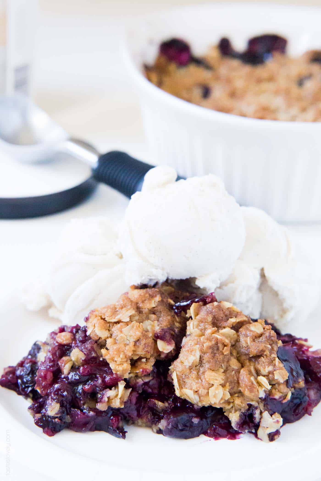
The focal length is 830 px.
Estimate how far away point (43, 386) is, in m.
0.320
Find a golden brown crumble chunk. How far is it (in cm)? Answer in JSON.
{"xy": [230, 363], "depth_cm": 31.7}
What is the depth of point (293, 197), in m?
0.456
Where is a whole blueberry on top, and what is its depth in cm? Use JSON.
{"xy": [266, 45], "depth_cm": 53.7}
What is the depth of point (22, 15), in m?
0.540
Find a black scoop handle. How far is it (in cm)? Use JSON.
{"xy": [122, 171], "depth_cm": 45.5}
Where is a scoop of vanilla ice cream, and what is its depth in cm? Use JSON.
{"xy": [181, 229], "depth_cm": 34.8}
